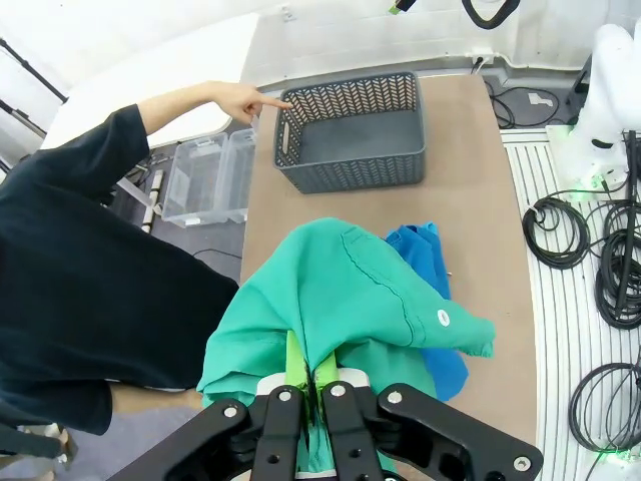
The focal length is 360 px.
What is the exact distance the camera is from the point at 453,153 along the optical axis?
2.430 feet

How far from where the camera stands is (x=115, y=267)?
23.86 inches

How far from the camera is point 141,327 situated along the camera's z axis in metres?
0.64

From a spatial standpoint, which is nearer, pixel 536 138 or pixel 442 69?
pixel 536 138

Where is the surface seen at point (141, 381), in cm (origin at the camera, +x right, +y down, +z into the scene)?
(-38.0, 29.5, 67.0)

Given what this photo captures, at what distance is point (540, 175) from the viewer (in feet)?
2.64

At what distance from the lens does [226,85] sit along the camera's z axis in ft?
2.12

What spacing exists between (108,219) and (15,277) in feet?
0.75

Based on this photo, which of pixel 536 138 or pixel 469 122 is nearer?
pixel 469 122

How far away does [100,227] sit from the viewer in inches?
23.37

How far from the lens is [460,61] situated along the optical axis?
5.990ft

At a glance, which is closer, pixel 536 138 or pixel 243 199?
pixel 536 138

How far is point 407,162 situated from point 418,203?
0.10 meters

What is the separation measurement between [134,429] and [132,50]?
2.26m

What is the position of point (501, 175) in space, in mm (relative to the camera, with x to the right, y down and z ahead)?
(384, -142, 693)

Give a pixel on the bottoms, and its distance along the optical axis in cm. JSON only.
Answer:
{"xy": [426, 256], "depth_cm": 60.8}

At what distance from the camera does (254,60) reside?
199.0cm

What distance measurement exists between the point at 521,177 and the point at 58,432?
9.486 feet
